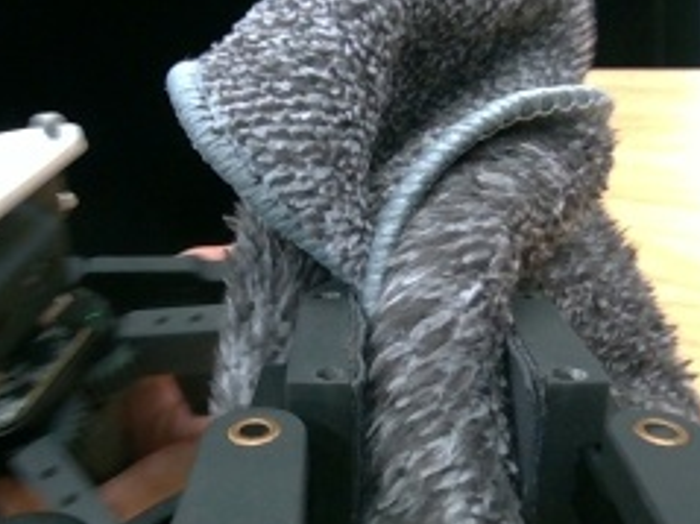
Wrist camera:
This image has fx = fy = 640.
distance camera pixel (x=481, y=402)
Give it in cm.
8.0 cm
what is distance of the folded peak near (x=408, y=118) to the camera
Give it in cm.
11.0 cm
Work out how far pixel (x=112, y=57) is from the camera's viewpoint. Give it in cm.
68.3 cm
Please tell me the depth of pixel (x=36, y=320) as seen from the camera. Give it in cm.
16.9 cm
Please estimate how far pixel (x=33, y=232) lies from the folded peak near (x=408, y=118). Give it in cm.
10.2 cm
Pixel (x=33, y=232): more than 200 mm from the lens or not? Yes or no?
no
